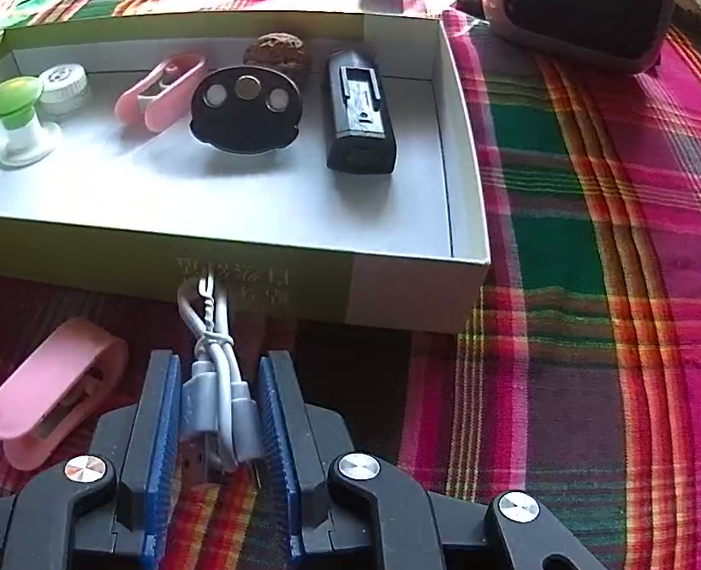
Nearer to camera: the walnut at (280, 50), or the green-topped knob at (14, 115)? green-topped knob
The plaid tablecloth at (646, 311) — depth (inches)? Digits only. 7.1
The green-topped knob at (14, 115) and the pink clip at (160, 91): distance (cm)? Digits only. 6.9
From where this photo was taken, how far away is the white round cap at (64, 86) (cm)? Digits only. 21.2
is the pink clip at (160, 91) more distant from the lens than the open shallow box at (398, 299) yes
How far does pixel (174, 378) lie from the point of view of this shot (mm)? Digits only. 103
